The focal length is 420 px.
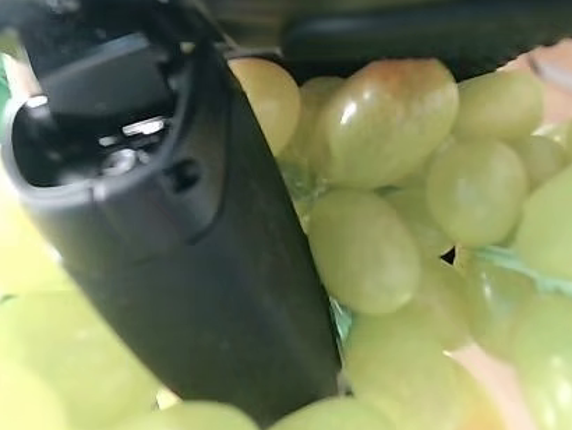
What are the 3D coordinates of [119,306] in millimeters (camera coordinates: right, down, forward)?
(-25, 14, 63)

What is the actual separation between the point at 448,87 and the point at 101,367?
78 millimetres

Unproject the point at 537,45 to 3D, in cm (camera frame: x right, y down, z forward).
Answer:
(3.7, -2.5, 6.1)

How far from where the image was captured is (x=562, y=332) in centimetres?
7.3

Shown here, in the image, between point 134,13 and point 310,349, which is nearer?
point 134,13

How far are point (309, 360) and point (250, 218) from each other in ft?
0.103

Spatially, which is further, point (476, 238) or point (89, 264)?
point (476, 238)

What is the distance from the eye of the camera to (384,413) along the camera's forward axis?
80 millimetres

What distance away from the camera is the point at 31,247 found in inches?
2.62

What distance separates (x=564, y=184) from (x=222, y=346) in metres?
0.068

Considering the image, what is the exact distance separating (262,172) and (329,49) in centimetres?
2.0

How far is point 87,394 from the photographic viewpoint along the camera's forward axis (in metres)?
0.071

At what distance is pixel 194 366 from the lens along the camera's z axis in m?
0.070

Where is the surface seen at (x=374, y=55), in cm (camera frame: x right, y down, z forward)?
(1.3, -2.3, 6.1)

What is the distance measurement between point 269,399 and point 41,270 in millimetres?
44

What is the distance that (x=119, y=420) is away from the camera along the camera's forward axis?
7.4 centimetres

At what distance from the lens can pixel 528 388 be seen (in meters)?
0.076

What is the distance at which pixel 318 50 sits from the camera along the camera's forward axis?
0.195ft

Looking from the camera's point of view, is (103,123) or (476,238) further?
(476,238)

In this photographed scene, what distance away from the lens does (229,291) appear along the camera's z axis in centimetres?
6.3
